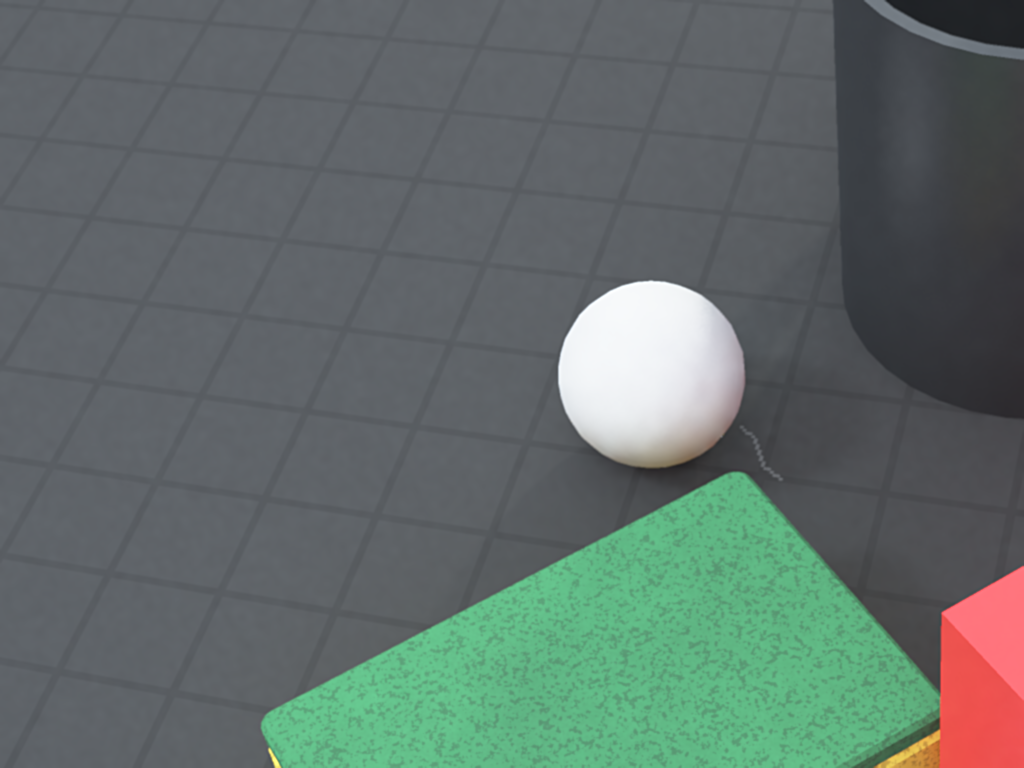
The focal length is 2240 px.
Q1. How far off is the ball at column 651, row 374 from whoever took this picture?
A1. 459 millimetres

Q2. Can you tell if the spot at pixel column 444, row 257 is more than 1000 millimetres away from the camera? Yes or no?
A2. No

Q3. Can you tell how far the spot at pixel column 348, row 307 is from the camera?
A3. 535 millimetres

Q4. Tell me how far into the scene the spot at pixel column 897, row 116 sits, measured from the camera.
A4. 441 millimetres

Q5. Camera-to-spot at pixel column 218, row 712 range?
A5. 458 millimetres

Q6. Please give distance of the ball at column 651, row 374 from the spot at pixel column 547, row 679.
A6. 76 millimetres

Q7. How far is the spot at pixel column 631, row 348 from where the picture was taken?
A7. 461 millimetres

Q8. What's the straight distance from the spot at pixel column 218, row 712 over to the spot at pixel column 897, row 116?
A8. 182 millimetres

